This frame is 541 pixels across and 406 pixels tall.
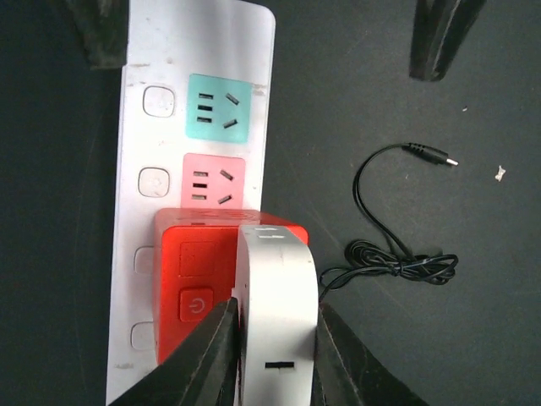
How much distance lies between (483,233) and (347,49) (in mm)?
156

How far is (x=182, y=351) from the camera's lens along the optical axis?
6.8 cm

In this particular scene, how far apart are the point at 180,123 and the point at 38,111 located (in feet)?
0.330

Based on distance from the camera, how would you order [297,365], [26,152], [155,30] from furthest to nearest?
[26,152] → [155,30] → [297,365]

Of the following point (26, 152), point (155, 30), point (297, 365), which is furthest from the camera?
point (26, 152)

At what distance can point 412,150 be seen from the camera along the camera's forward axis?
22.2 centimetres

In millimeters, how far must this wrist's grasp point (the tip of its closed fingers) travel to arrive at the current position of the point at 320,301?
138

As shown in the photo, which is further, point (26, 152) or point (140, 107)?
point (26, 152)

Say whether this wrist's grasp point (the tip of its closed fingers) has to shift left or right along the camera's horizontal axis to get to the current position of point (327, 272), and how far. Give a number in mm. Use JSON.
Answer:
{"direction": "right", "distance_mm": 37}

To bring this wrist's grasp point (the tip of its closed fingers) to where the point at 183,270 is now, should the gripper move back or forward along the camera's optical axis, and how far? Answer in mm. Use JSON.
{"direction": "forward", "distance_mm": 26}

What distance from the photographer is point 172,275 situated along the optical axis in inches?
4.77

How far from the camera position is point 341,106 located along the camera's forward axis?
217mm

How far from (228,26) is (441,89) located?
144 millimetres

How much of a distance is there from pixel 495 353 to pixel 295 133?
0.696 ft

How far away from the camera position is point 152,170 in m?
0.185

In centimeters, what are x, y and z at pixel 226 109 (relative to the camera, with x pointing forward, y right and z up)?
(18.6, -2.5, 5.4)

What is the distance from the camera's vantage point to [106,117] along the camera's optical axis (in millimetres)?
210

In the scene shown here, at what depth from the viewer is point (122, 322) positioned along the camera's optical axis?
7.48 inches

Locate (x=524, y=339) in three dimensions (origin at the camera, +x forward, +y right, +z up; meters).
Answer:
(0.236, 0.182, -0.096)

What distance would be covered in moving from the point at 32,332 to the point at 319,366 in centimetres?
22.3

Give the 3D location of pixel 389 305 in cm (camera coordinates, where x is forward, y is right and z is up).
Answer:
(22.9, 8.2, -6.9)

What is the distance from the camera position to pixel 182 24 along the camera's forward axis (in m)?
0.181

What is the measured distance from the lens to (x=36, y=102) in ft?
0.681

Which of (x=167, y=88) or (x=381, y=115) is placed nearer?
(x=167, y=88)

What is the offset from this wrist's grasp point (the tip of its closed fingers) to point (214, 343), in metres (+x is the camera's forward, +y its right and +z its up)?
(-0.021, -0.014, 0.002)

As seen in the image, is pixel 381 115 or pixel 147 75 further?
pixel 381 115

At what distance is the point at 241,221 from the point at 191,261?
2.9 centimetres
